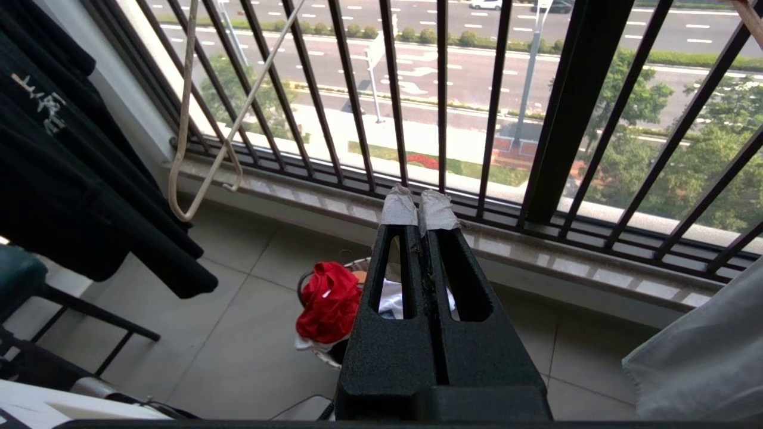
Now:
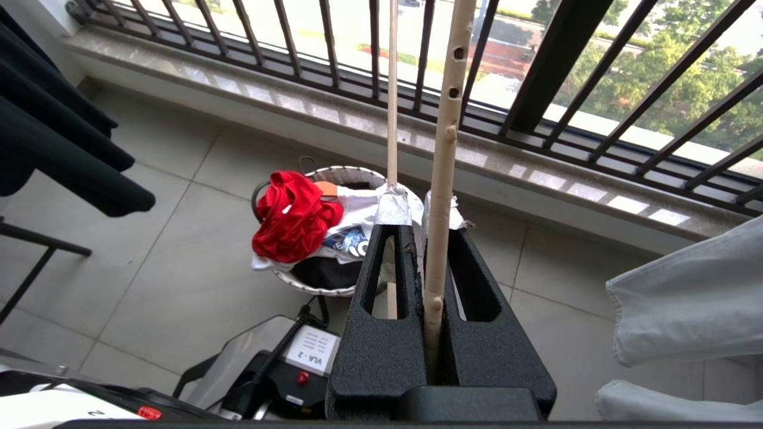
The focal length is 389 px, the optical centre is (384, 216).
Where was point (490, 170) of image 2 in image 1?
[513, 258]
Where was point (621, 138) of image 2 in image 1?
[629, 224]
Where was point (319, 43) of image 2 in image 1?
[358, 156]
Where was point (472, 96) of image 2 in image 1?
[489, 193]
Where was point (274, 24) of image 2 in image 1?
[323, 144]
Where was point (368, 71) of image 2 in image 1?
[398, 177]
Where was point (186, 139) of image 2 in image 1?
[247, 238]
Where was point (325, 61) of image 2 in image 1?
[363, 170]
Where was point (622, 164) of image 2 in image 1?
[638, 249]
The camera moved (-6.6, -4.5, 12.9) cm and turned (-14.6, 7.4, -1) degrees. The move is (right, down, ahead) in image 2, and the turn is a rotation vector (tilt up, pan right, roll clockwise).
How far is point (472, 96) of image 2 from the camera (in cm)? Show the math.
Match in image 1: (489, 193)
Lens distortion: small
With the camera's turn undone = (489, 193) rotated by (14.6, -7.4, 1) degrees = (441, 93)
Parallax in x = 441 - 472 = -31 px
Pixels from centre = 441 - 384 = 57 px
Depth = (focal length * move right - pixels from centre * move ahead) / parallax = (389 * (-6.6) - 57 * 12.9) / (-31) = (-2567.4 - 735.3) / (-31) = -3302.7 / (-31) = 106.5 cm
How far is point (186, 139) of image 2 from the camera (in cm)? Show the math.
Match in image 1: (247, 238)
Lens distortion: small
With the camera's turn undone = (247, 238) rotated by (14.6, -7.4, 1) degrees = (184, 133)
Parallax in y = 133 - 139 = -6 px, too small to triangulate
Estimated depth ≈ 148.4 cm
